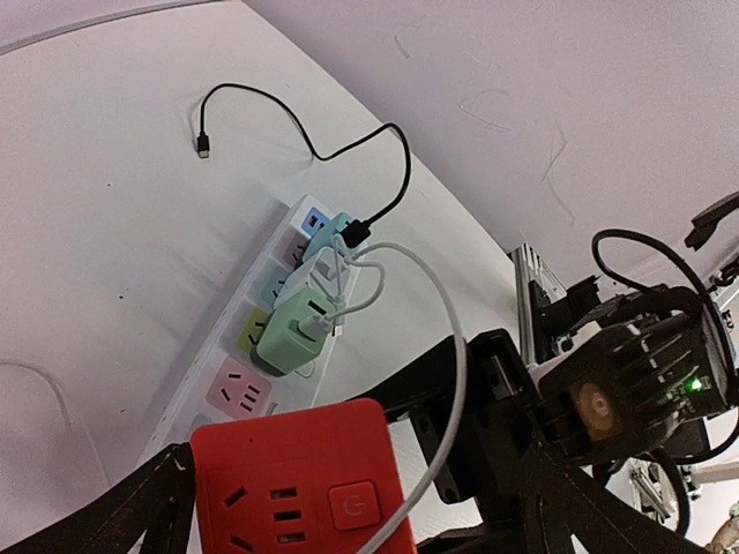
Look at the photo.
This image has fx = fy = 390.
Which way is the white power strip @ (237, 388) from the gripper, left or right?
Compared with the jaws, the white power strip @ (237, 388) is off to the left.
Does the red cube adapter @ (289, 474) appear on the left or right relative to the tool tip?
With the gripper as reference, the red cube adapter @ (289, 474) sits to the left.
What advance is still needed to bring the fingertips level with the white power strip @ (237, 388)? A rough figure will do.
For the fingertips to be even with the white power strip @ (237, 388), the arm must advance 10 centimeters.
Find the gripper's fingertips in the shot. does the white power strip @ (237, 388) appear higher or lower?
The white power strip @ (237, 388) is higher in the shot.
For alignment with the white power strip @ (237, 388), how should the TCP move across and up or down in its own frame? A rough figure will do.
In the end effector's frame, pointing the fingers straight at the white power strip @ (237, 388) calls for a shift of 7 centimeters to the left and 7 centimeters down.
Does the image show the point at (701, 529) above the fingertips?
No.
